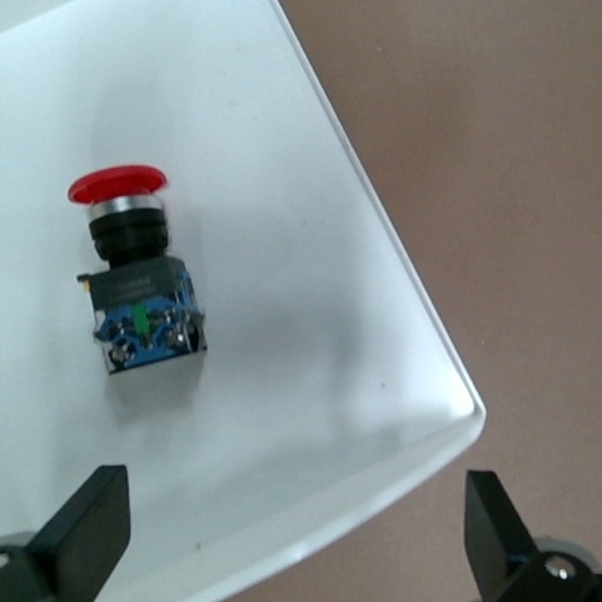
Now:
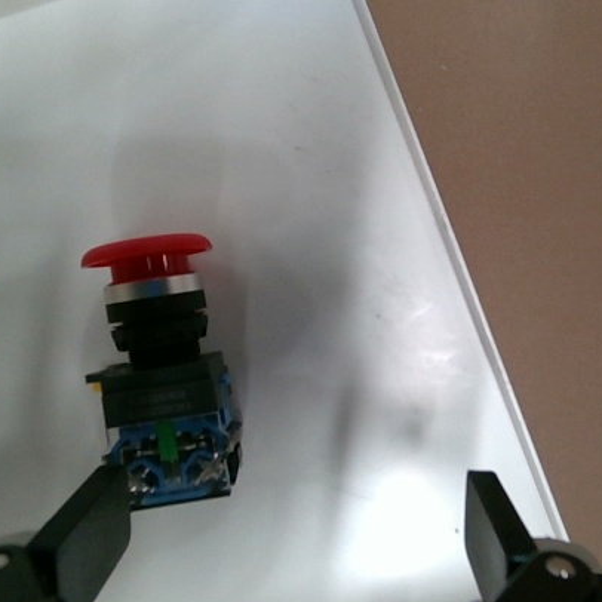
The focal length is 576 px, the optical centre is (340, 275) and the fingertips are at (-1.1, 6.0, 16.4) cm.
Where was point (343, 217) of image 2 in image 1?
[270, 151]
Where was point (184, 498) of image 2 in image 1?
[157, 359]
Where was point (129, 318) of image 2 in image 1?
[105, 229]
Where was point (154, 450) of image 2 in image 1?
[132, 326]
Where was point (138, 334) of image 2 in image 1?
[112, 240]
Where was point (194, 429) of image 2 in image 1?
[160, 306]
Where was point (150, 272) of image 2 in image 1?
[117, 193]
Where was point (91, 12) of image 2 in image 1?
[68, 16]
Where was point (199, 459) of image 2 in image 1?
[165, 330]
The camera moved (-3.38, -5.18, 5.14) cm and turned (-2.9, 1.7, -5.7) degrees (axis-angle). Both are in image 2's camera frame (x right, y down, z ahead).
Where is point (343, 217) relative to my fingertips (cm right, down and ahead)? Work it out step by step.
In image 1: (270, 151)
Lens distortion: small
Corrected for the turn = (270, 151) rotated by (2.9, -1.7, 5.7) degrees = (266, 112)
Parallax in y = 112 - 217 = -105 px
Pixels from centre = 112 - 275 = -163 px
Depth = (focal length × move down - pixels from centre × move ahead) / parallax = (576 × (-5.18) - (-163) × 5.14) / (-105) = (-2983.68 - (-837.82)) / (-105) = -2145.86 / (-105) = 20.4 cm
Right of the camera = (x - centre x) × depth / focal length = (343 - 340) × 20.4 / 576 = 0.1 cm
Down from the camera = (y - centre y) × depth / focal length = (217 - 275) × 20.4 / 576 = -2.1 cm
From the fingertips = (right, down, depth) - fingertips = (0.1, -2.1, 20.4) - (-1.1, 6.0, 16.4) = (1.2, -8.1, 4.0) cm
Between the fingers? no
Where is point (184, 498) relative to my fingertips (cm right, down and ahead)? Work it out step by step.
In image 1: (157, 359)
Lens distortion: small
Corrected for the turn = (157, 359) rotated by (2.9, -1.7, 5.7) degrees = (133, 311)
Parallax in y = 311 - 498 = -187 px
Pixels from centre = 311 - 275 = 36 px
Depth = (focal length × move down - pixels from centre × move ahead) / parallax = (576 × (-5.18) - 36 × 5.14) / (-187) = (-2983.68 - 185.04) / (-187) = -3168.72 / (-187) = 16.9 cm
Right of the camera = (x - centre x) × depth / focal length = (184 - 340) × 16.9 / 576 = -4.6 cm
Down from the camera = (y - centre y) × depth / focal length = (498 - 275) × 16.9 / 576 = 6.5 cm
From the fingertips = (right, down, depth) - fingertips = (-4.6, 6.5, 16.9) - (-1.1, 6.0, 16.4) = (-3.5, 0.5, 0.5) cm
Between the fingers? maybe
